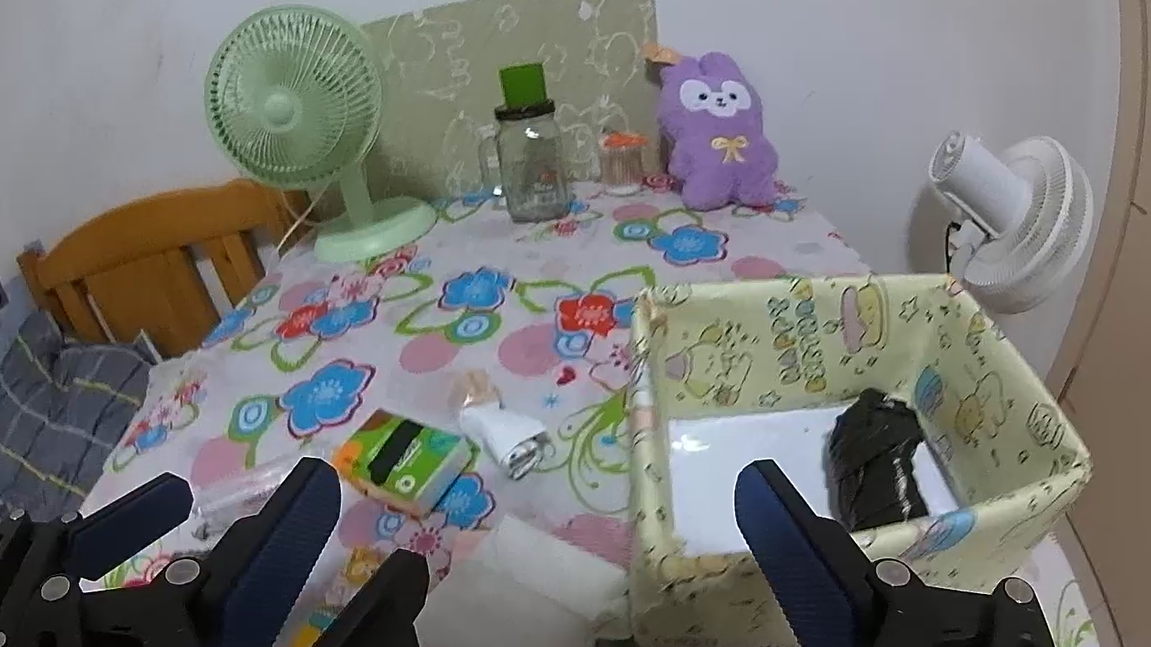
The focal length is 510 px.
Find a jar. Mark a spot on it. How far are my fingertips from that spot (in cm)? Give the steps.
Where the fingertips would meet: pixel (541, 463), depth ≈ 12.9 cm
Jar: pixel (534, 182), depth ≈ 58.1 cm
Forward = object depth - fingertip depth = 58.1 - 12.9 = 45.2 cm
Right of the fingertips ≈ -0.5 cm
Down from the fingertips ≈ -19.9 cm
Total distance = √(forward² + right² + down²) = √(45.2² + (-0.5)² + (-19.9)²) = 49.4 cm
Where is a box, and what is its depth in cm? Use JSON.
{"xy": [405, 463], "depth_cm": 28.0}
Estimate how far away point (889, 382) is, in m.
0.257
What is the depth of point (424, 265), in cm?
55.8
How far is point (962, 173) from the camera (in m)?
0.490
